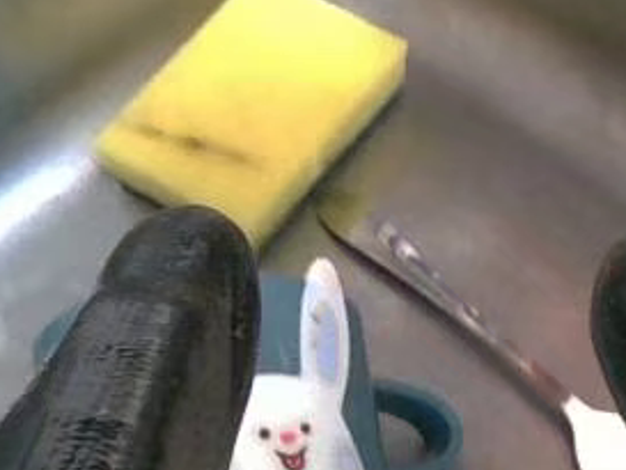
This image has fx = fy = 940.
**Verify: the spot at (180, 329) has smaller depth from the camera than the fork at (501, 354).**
yes

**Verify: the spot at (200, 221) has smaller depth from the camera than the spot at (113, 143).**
yes

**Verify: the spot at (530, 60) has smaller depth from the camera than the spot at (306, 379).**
no

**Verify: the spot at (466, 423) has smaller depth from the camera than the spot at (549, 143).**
yes

